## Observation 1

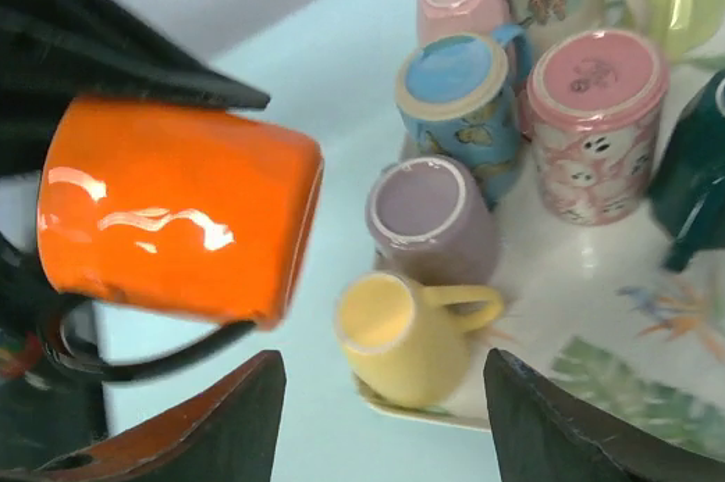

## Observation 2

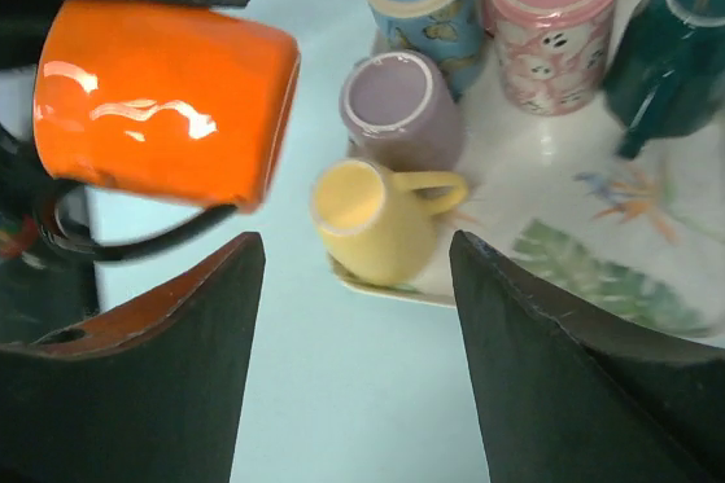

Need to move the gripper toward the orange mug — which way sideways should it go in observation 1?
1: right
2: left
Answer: 2
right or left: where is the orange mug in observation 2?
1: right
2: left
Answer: 2
